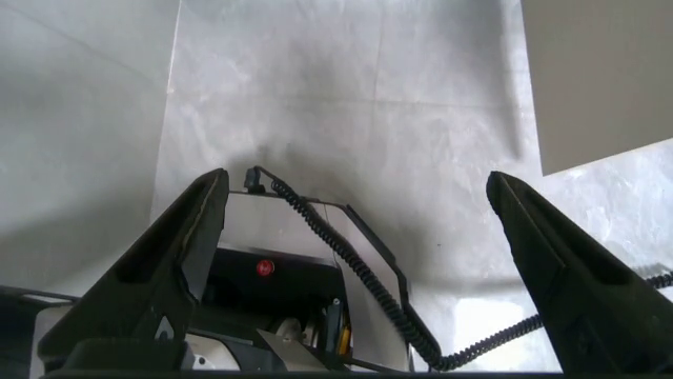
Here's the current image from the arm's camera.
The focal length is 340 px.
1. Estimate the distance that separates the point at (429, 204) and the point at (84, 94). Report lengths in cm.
They're about 75.3 centimeters apart.
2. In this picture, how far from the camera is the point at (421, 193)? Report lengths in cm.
It's about 78.6 centimeters away.
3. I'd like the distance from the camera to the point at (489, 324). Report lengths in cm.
It's roughly 76.5 centimeters from the lens.
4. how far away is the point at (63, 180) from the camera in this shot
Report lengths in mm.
The point at (63, 180) sits about 668 millimeters away.
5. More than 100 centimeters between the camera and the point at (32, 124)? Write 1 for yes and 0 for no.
0
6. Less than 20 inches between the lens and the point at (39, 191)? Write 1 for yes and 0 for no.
0
